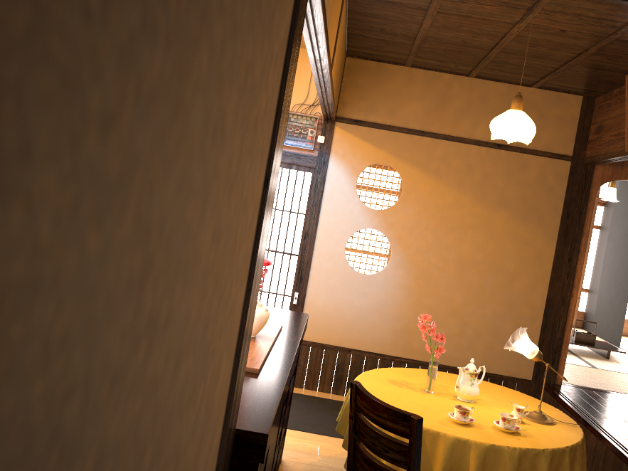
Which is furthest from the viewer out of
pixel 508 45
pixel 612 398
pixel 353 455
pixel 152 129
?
pixel 612 398

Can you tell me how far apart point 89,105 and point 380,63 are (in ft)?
17.5

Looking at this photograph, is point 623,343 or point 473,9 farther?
point 623,343

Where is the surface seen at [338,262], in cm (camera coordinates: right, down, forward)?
(23, 25, 572)

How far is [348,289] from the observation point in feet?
18.8

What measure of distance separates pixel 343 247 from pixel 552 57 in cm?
235

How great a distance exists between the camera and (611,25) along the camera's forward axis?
372 cm

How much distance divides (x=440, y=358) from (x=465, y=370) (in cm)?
207

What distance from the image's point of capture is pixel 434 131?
5623mm

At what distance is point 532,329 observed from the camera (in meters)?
5.66

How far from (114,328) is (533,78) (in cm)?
523

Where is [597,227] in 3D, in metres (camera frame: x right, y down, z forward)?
(4.43, -0.13, 9.73)

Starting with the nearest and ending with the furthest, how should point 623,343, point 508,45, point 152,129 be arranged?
point 152,129 → point 508,45 → point 623,343

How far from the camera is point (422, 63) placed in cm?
545

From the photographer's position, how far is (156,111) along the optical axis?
0.72 metres

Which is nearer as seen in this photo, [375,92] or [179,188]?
[179,188]

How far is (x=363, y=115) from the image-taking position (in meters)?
5.65

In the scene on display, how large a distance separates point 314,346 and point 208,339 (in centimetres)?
452

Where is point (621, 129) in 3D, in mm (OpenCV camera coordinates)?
(2418, -835, 4873)

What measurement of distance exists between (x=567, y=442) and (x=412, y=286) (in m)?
2.55

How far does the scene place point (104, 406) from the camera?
28.6 inches

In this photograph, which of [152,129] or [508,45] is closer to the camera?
[152,129]

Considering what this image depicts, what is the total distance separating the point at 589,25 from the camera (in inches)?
149
